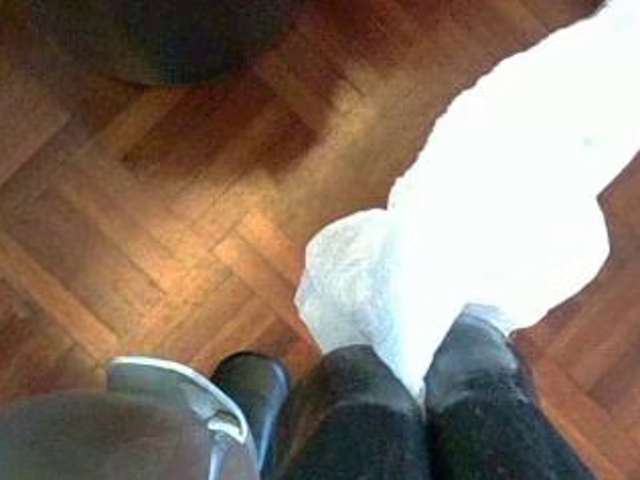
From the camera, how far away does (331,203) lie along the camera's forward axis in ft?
2.18

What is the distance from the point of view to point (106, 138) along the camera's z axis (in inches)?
26.39

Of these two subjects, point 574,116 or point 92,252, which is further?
point 92,252

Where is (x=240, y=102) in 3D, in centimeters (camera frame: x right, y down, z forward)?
(-6.3, -10.9, 67.5)

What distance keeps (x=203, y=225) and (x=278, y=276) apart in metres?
0.07

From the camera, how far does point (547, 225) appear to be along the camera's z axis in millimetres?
98

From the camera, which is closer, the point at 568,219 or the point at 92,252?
the point at 568,219

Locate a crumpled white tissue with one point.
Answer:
(519, 193)

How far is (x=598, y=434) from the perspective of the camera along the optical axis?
65.1 cm

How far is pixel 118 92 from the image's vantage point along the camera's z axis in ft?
2.21

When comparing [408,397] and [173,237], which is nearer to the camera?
[408,397]

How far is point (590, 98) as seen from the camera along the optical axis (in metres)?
0.10

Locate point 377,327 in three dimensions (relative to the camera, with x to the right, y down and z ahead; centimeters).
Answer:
(0.6, 0.9, 8.2)

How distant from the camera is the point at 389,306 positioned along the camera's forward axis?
3.28 inches

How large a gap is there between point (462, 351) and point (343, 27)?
0.62 m

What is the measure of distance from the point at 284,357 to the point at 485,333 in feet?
1.91

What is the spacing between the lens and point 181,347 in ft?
2.15
